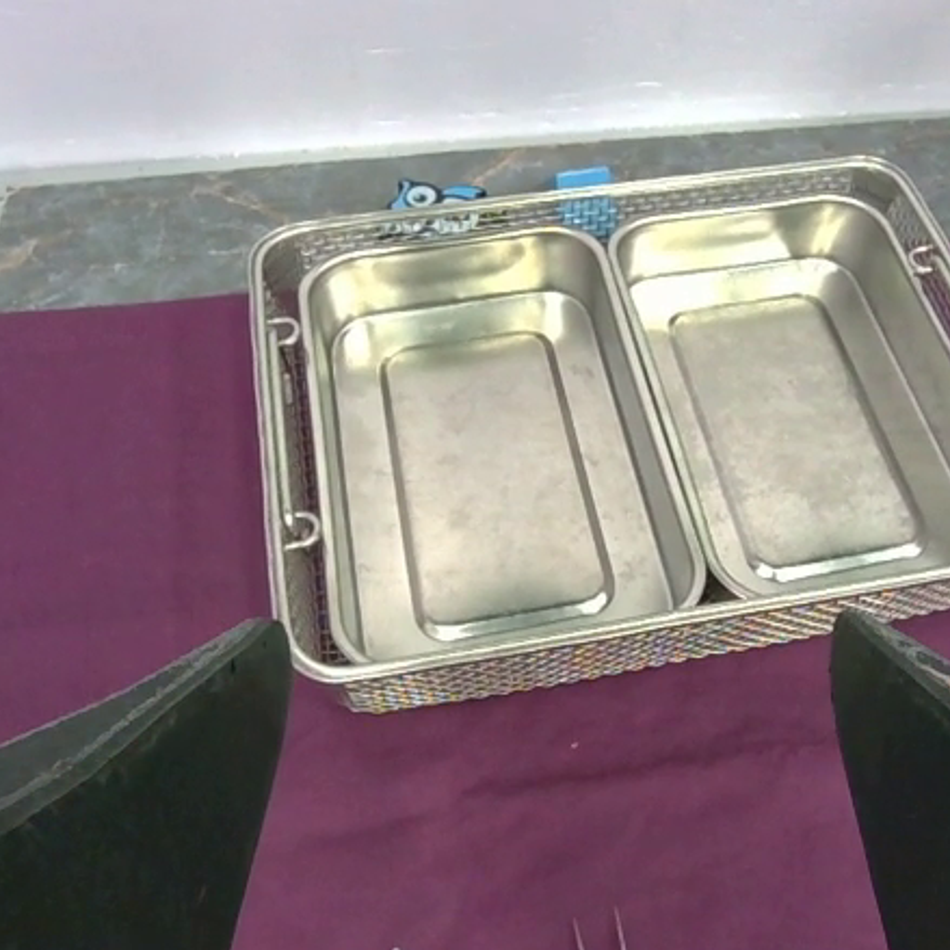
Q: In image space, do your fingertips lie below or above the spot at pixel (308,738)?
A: In the picture, the fingertips are above the spot at pixel (308,738).
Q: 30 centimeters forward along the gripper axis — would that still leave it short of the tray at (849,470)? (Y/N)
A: N
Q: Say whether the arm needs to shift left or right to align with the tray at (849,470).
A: Right, as far as I can tell.
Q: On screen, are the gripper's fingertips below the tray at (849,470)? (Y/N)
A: Y.
